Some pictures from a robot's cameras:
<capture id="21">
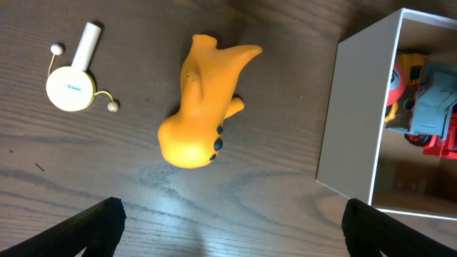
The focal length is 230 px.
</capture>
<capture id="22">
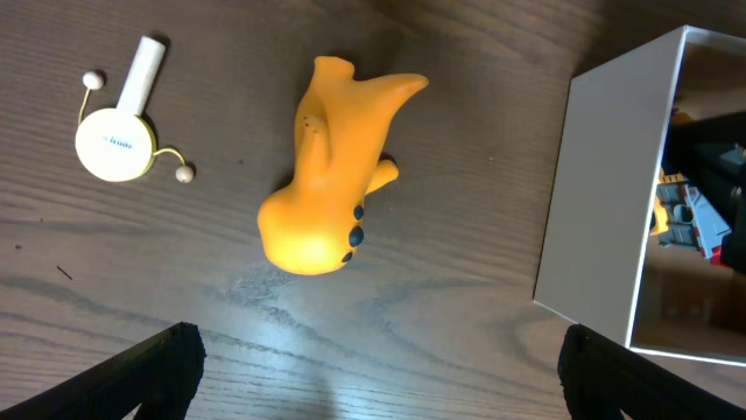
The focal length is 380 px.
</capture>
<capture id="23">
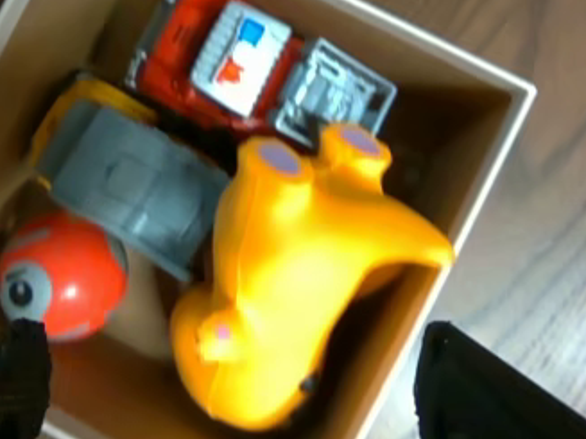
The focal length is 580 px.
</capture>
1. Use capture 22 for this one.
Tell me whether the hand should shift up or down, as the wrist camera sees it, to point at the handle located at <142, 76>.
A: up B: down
A
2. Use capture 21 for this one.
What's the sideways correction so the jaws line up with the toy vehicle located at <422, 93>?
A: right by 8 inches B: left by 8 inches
A
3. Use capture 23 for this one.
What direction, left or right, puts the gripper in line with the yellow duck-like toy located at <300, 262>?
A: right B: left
A
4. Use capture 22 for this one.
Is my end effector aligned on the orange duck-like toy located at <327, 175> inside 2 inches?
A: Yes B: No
A
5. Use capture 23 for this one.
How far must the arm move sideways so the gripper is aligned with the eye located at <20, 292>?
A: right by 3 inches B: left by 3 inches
B
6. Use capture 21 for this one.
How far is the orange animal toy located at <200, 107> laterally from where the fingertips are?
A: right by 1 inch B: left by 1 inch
B
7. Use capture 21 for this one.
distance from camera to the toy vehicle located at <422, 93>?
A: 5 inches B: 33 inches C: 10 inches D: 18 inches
C
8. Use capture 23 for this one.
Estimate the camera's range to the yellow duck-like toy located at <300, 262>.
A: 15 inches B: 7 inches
B
